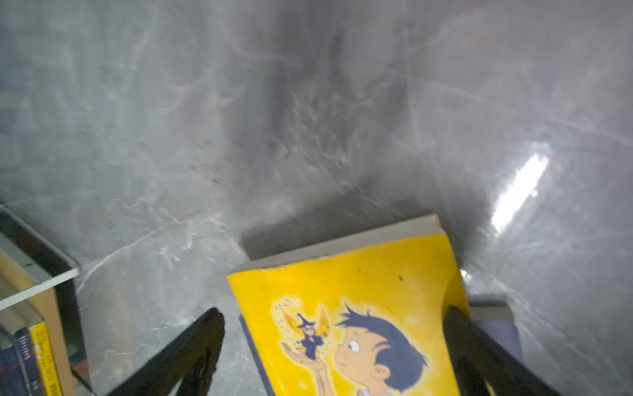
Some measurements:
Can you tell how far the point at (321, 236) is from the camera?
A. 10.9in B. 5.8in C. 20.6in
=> B. 5.8in
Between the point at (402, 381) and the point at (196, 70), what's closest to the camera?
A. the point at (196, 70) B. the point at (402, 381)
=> B. the point at (402, 381)
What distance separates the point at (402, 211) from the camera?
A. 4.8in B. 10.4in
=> A. 4.8in
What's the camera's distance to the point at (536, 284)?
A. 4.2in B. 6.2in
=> A. 4.2in
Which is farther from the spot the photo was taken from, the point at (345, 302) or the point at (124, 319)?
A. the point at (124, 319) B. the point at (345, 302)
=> A. the point at (124, 319)
